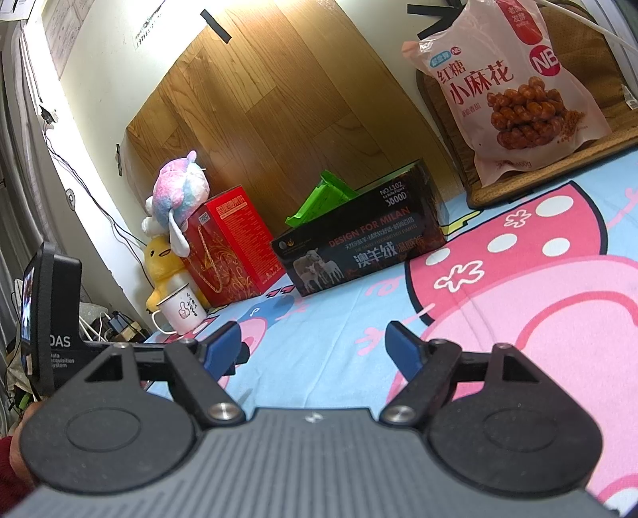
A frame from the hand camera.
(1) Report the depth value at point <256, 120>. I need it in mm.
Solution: 500 mm
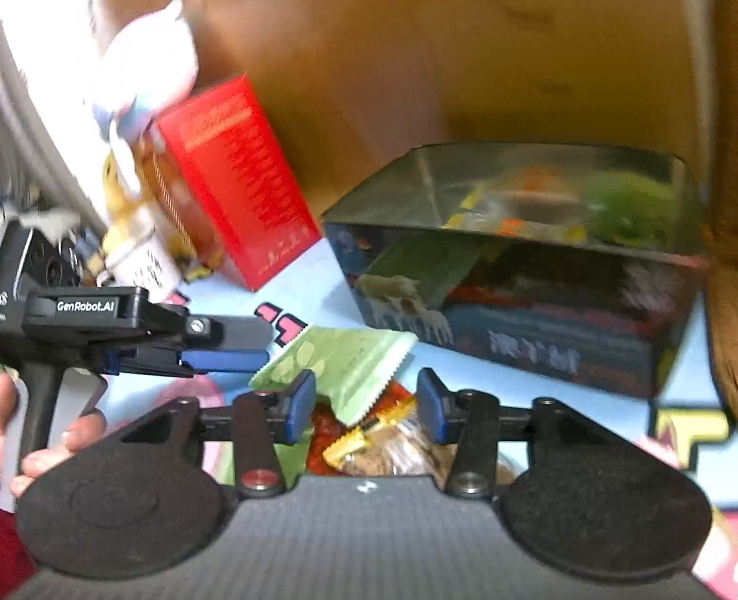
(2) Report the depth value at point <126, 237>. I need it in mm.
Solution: 381 mm
